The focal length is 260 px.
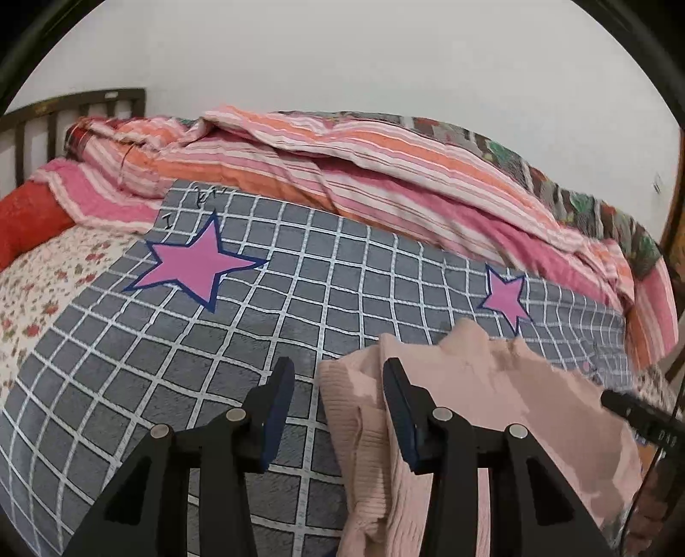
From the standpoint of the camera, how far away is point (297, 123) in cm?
40.0

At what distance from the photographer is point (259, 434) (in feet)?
0.224

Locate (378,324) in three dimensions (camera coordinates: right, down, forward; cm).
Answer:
(4.5, 3.0, 29.6)

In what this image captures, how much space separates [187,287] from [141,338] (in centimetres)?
8.9

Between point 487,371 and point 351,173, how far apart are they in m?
0.331

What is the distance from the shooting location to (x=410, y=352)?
0.239 meters

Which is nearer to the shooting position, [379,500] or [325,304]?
[379,500]

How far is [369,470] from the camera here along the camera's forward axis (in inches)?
4.92

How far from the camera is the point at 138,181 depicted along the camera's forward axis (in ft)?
1.241

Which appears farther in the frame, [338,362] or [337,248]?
[337,248]

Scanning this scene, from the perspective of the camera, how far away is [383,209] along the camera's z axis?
14.94 inches

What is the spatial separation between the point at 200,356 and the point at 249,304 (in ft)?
0.279

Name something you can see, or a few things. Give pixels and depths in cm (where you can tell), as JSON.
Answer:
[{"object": "floral sheet", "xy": [38, 291]}, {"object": "dark headboard", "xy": [52, 134]}, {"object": "sweater", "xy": [492, 385], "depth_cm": 22.1}]

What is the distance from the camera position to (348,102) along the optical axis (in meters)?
0.501

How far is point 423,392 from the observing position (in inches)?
3.42

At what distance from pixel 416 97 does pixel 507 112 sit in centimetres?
23.6

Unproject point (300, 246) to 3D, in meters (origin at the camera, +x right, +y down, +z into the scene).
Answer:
(-0.053, -0.070, 0.355)

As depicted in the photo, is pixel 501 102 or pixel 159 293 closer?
pixel 159 293
